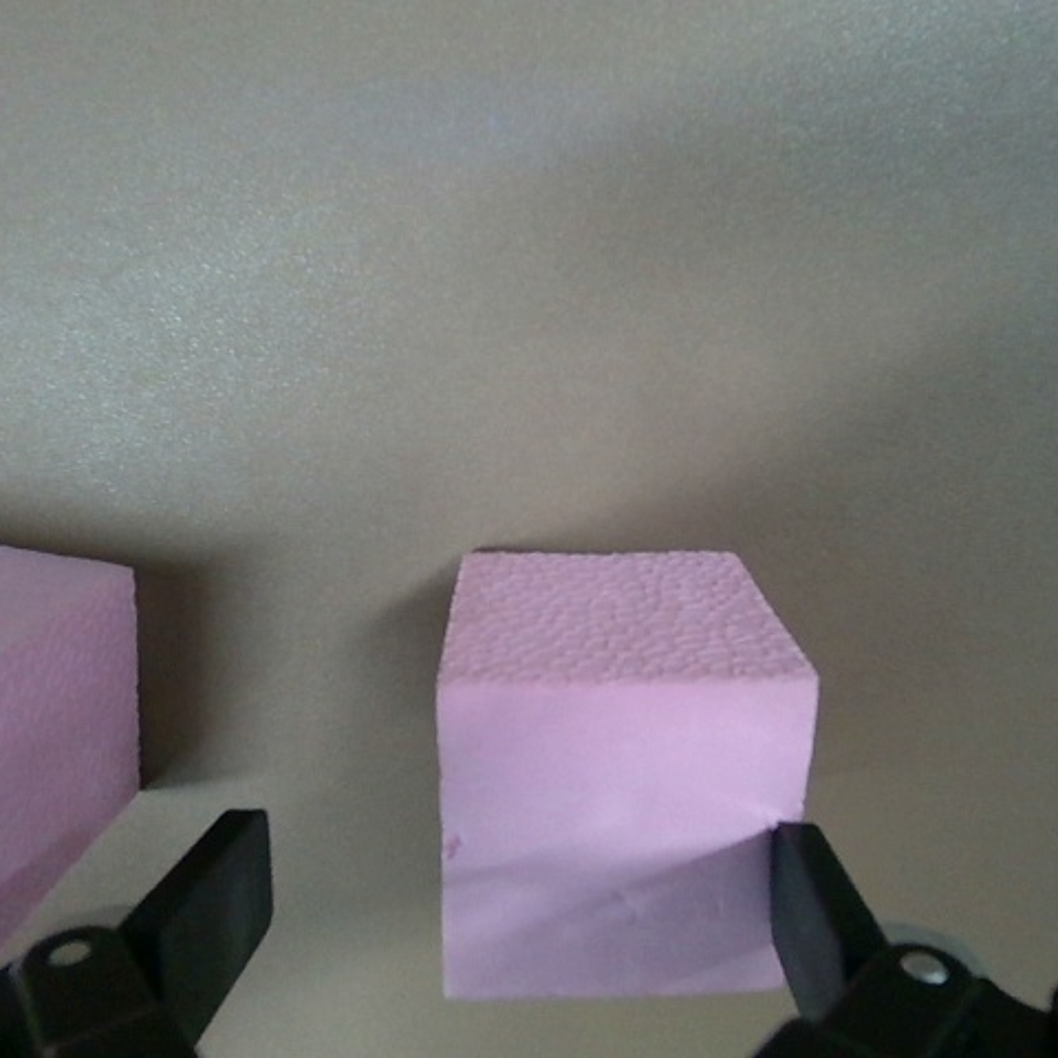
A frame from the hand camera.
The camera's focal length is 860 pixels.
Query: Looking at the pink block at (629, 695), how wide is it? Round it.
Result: About 6 cm
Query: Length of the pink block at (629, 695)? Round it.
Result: About 8 cm
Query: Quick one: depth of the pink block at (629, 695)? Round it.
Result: About 13 cm
